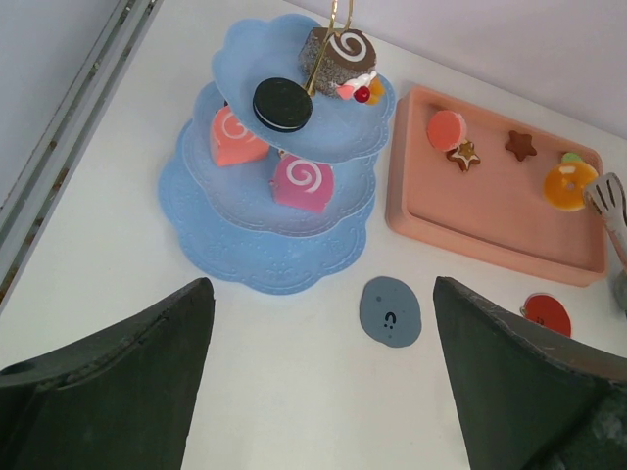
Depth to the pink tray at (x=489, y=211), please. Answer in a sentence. It's 596 mm away.
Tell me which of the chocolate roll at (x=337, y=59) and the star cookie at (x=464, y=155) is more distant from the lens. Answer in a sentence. That would be the star cookie.
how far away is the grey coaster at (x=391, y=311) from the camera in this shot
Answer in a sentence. Its depth is about 522 mm.
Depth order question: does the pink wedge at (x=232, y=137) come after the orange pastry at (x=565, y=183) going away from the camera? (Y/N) N
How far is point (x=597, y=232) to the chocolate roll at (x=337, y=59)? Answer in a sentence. That's roughly 519 mm.
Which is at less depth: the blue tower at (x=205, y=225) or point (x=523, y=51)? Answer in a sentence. The blue tower at (x=205, y=225) is closer to the camera.
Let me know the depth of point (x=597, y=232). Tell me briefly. 619 mm, roughly.
